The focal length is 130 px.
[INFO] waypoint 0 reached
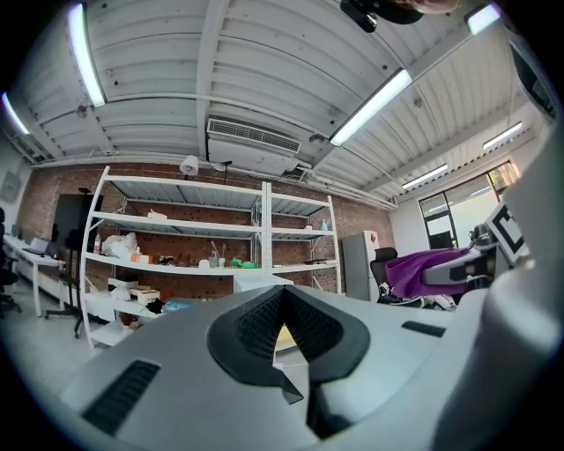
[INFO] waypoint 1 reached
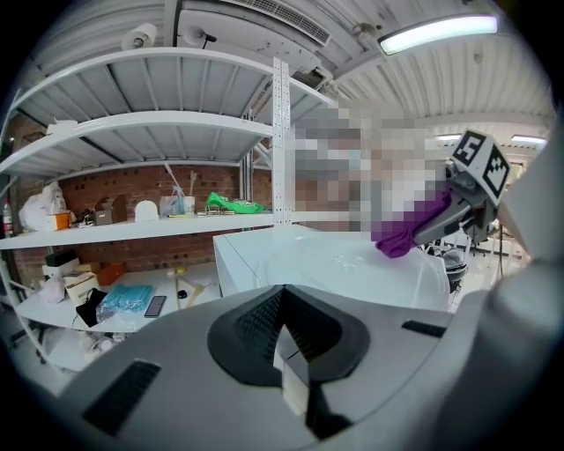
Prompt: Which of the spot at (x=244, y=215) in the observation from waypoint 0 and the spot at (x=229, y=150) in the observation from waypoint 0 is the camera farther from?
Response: the spot at (x=244, y=215) in the observation from waypoint 0

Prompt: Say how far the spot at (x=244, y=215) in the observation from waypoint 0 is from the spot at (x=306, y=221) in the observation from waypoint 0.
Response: 1.14 m

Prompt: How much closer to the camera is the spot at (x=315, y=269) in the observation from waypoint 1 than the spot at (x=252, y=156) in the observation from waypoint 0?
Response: 1.66 m

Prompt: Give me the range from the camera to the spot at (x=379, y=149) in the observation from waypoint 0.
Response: 2.02 m

